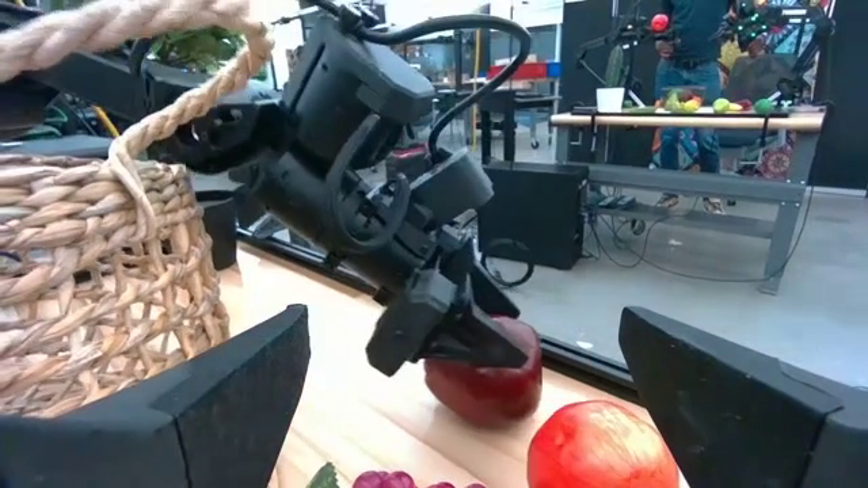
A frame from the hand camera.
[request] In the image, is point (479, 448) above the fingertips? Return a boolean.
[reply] false
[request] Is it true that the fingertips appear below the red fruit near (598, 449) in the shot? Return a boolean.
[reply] false
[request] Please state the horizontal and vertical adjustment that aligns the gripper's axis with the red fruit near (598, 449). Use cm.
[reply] 7.4 right, 11.9 down
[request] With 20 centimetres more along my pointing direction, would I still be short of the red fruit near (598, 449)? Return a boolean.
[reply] false
